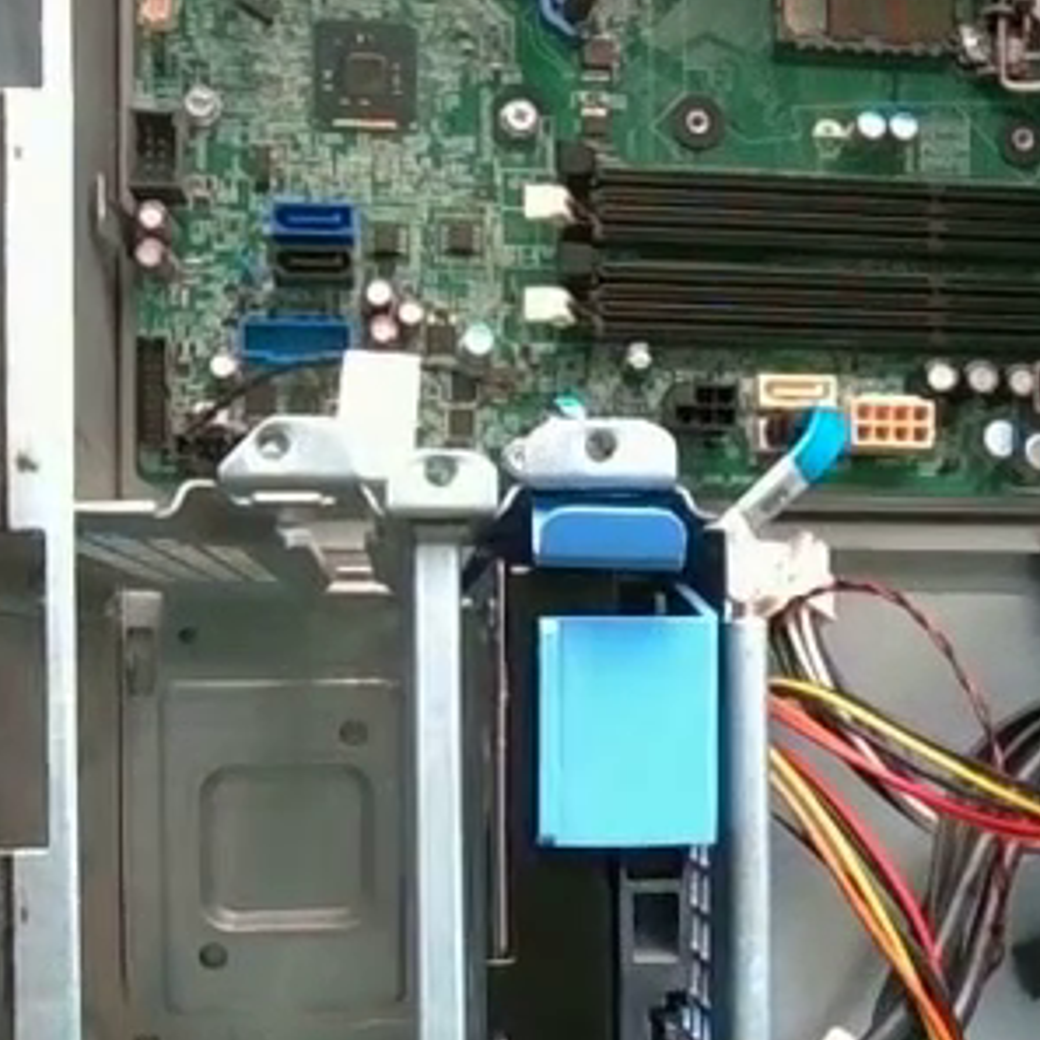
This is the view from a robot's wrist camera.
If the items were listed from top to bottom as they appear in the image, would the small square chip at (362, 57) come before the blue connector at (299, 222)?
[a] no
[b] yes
[b]
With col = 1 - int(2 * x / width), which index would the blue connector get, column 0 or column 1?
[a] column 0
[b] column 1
[b]
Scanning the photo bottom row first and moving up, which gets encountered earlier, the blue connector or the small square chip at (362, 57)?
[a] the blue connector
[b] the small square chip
[a]
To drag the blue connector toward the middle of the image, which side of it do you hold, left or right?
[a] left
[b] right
[b]
